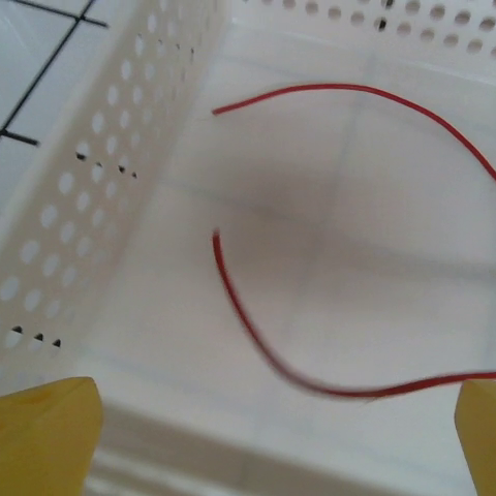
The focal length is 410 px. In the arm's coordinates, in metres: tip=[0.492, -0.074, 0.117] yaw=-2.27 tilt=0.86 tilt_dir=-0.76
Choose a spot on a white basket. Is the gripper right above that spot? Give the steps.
White basket: pixel (384, 266)
Spot straight below the gripper: (260, 409)
Error right in the picture ≈ 0.066 m
Error up in the picture ≈ 0.071 m
Picture right, in the arm's axes = (cos(yaw), sin(yaw)) = (cos(-2.27), sin(-2.27)) = (-0.644, -0.765)
Picture up, in the arm's axes = (-sin(yaw), cos(yaw)) = (0.765, -0.644)
Move = error right × picture right + error up × picture up = 0.066 × (-0.644, -0.765) + 0.071 × (0.765, -0.644) = (0.012, -0.096) m
Goal = tip + move = (0.492, -0.074) + (0.012, -0.096) = (0.504, -0.170) m
Distance to move = √(0.012² + (-0.096)²) = 0.097 m
Lined up (within 0.02 m)? 0.097 ≥ 0.02, so no
